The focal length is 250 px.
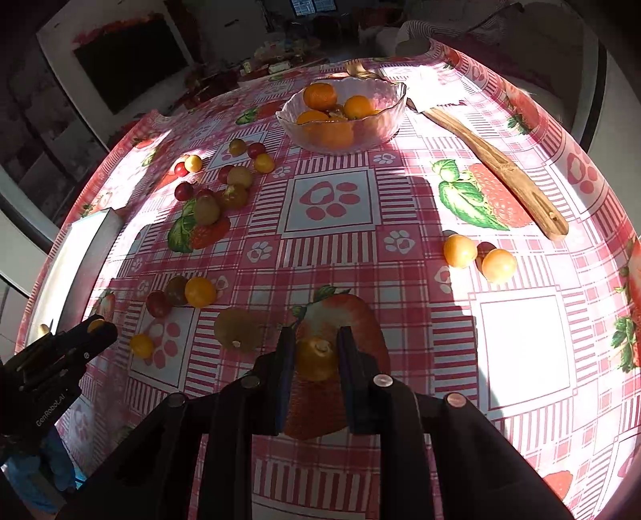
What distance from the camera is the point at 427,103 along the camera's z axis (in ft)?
0.694

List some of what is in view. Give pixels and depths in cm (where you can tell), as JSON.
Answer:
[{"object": "glass bowl", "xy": [384, 120]}, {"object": "green-brown fruit", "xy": [236, 330], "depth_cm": 12.5}, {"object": "wooden spoon", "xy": [500, 168], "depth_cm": 14.7}, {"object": "small orange fruit", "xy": [316, 359], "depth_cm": 10.7}]

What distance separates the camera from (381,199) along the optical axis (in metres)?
0.169

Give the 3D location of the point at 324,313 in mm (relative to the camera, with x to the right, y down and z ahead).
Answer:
(6, 23, 138)

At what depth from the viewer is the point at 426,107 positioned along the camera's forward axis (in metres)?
0.213

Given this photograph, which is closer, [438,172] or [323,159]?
[438,172]

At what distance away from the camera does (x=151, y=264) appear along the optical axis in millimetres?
205

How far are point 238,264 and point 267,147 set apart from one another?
0.158 m

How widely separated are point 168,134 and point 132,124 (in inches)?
75.90

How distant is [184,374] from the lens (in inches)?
5.48

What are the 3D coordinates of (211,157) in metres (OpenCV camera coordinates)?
(-0.138, -0.157, 0.286)

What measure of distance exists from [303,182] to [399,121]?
4.09 inches

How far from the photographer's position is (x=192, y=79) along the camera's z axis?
7.786 ft

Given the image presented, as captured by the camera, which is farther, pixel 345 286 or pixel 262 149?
pixel 262 149

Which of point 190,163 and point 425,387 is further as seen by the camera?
point 190,163

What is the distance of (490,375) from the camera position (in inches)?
3.78

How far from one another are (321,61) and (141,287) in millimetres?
1917

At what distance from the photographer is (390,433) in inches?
2.02
